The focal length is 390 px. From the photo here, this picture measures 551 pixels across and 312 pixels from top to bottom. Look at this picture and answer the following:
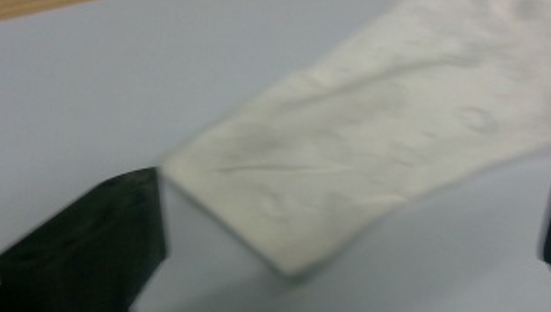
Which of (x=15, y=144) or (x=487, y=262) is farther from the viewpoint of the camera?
(x=15, y=144)

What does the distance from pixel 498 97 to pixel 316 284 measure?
13.2 centimetres

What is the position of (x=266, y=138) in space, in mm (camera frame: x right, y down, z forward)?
(-4, -8, 179)

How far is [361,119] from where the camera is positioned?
18.3 centimetres

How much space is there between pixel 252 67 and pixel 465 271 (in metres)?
0.139

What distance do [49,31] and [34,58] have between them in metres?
0.018

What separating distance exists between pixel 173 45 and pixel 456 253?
17.1 centimetres

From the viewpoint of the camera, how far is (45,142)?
18.6 cm

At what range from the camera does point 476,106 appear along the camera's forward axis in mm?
188

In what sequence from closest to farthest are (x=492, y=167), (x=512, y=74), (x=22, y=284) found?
(x=22, y=284), (x=492, y=167), (x=512, y=74)

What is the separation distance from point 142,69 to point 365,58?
11.2 centimetres

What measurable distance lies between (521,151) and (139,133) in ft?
0.597

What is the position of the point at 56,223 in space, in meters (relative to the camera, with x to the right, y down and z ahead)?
(-0.036, 0.011, 0.068)

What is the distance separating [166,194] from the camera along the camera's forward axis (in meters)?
0.173

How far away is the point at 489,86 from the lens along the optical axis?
0.632 feet

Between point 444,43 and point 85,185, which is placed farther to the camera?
point 444,43

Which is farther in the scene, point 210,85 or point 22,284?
point 210,85

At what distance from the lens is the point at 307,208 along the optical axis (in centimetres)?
16.5

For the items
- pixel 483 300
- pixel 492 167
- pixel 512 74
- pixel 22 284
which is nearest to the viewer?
pixel 22 284

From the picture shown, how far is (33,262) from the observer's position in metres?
0.058

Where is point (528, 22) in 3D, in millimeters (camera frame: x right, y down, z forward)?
(145, -77, 211)

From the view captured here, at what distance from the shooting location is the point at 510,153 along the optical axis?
177mm

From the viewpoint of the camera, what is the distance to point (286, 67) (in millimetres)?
202
